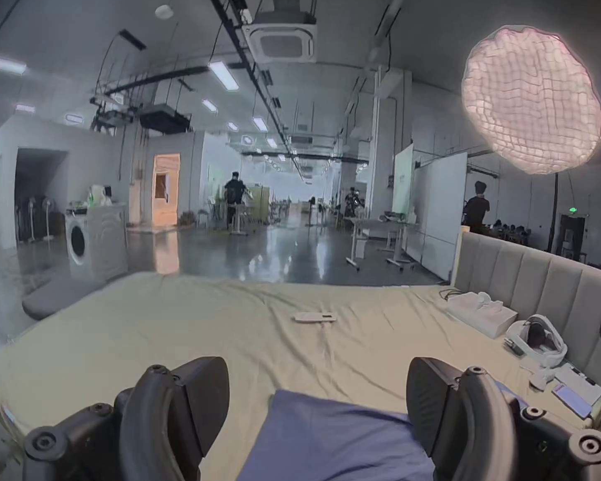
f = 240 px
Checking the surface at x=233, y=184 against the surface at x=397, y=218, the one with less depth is the surface at x=397, y=218.
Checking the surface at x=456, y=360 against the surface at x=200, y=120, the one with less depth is the surface at x=456, y=360.
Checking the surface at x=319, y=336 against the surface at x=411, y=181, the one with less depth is the surface at x=319, y=336.
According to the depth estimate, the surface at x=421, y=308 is 0.96 m from the camera.
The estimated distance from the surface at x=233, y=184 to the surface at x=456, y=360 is 6.64 m.
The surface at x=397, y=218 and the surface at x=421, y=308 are 3.08 m apart.
